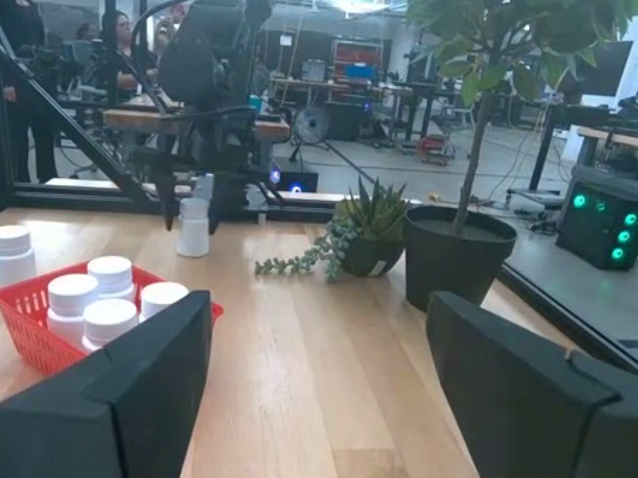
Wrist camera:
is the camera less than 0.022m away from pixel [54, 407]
Nope.
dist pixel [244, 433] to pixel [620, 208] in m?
Approximately 3.365m.
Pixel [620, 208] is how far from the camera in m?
Approximately 3.037m.
